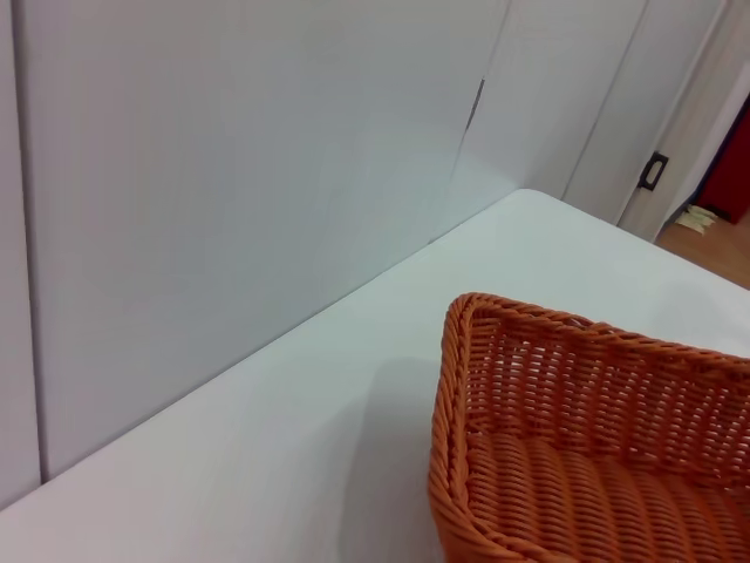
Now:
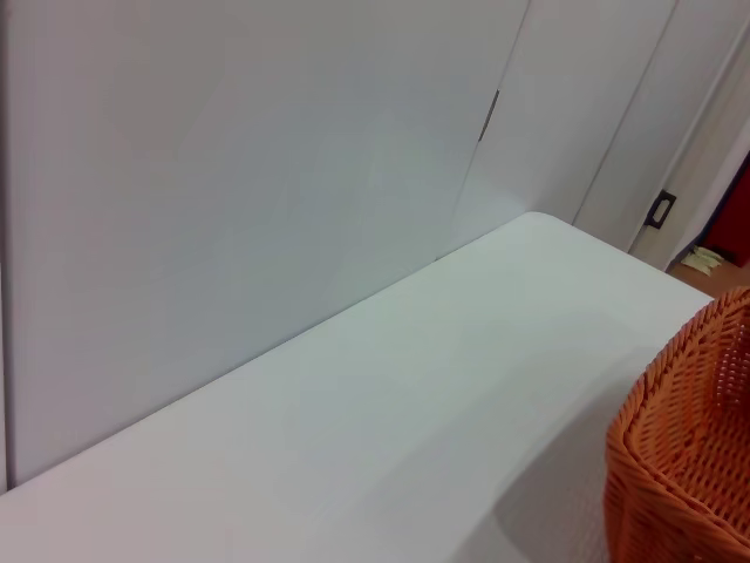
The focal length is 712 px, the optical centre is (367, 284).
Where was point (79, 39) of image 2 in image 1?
[90, 73]
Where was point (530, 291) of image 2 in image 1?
[522, 268]
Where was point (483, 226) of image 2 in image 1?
[475, 206]
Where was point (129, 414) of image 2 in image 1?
[148, 407]
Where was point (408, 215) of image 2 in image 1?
[402, 202]
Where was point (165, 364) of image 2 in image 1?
[180, 359]
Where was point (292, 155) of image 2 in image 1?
[289, 158]
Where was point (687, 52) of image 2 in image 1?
[671, 20]
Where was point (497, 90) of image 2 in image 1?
[483, 77]
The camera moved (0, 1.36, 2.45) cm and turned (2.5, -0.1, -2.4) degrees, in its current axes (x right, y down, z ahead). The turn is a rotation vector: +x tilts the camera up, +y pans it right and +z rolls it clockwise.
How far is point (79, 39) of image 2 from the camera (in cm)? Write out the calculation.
In image 1: (90, 73)
Lens distortion: small
Corrected for the turn = (90, 73) rotated by (-2.5, 0.1, 2.4) degrees = (103, 95)
Disparity in y = 95 - 39 = 56 px
Pixels from centre = 95 - 284 = -189 px
Depth = (focal length · move down - pixels from centre · move ahead) / disparity = (712 · 1.36 - (-189) · 2.45) / 56 = (968.32 - (-463.05)) / 56 = 1431.37 / 56 = 25.6 cm
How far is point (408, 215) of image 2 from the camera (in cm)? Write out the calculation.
In image 1: (402, 202)
Lens distortion: small
Corrected for the turn = (402, 202) rotated by (-2.5, 0.1, 2.4) degrees = (406, 235)
Disparity in y = 235 - 215 = 20 px
Pixels from centre = 235 - 284 = -49 px
Depth = (focal length · move down - pixels from centre · move ahead) / disparity = (712 · 1.36 - (-49) · 2.45) / 20 = (968.32 - (-120.05)) / 20 = 1088.37 / 20 = 54.4 cm
